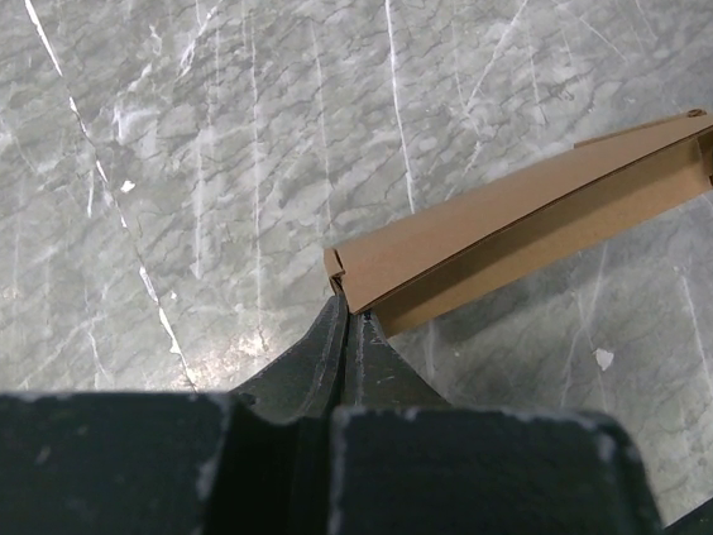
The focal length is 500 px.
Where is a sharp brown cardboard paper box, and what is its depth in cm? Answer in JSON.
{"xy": [439, 258], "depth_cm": 13.6}
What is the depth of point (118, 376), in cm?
22.2
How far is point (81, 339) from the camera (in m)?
0.23
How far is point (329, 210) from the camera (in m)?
0.24
